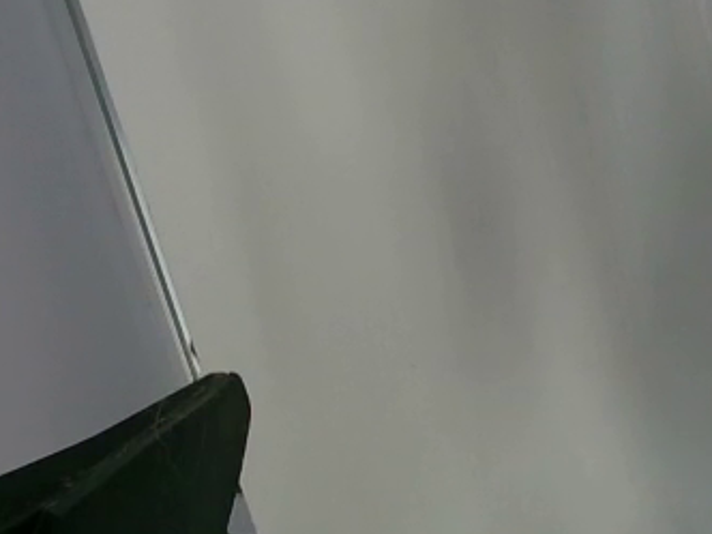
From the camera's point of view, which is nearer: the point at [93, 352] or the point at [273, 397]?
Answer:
point at [273, 397]
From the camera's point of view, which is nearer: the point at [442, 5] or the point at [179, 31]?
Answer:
point at [442, 5]
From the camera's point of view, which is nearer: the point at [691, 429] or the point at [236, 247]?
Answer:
point at [691, 429]
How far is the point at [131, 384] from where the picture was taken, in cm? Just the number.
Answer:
39.0
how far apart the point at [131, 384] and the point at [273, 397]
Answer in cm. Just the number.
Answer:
10.7
